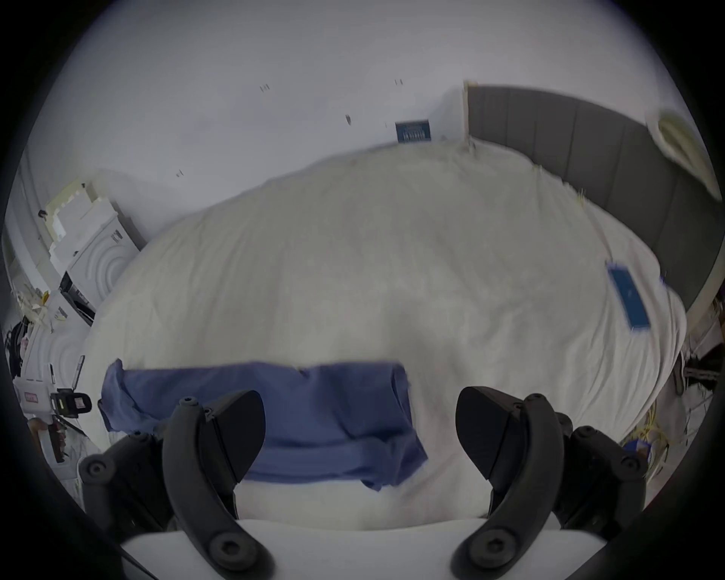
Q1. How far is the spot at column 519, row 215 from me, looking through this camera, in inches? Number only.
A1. 13.7

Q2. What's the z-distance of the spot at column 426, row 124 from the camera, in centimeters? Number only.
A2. 84.4

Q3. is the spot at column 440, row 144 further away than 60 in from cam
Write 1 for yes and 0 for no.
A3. 0

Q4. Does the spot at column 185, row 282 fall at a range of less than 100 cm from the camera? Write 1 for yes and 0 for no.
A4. 1

